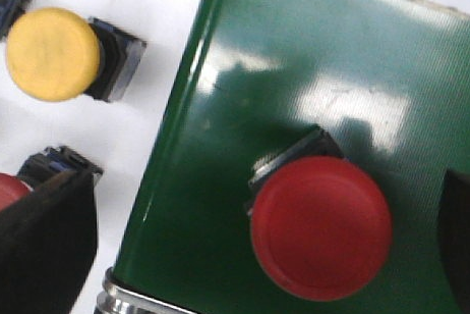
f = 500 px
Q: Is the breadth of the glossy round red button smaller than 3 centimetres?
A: nope
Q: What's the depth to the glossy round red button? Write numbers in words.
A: fourteen centimetres
